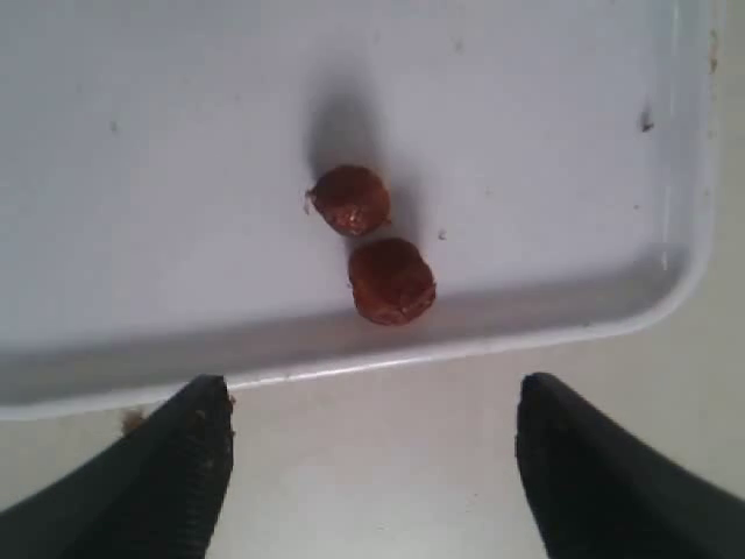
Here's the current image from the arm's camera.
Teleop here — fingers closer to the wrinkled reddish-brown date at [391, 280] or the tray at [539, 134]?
the wrinkled reddish-brown date
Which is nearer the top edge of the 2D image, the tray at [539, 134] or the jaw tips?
the tray at [539, 134]
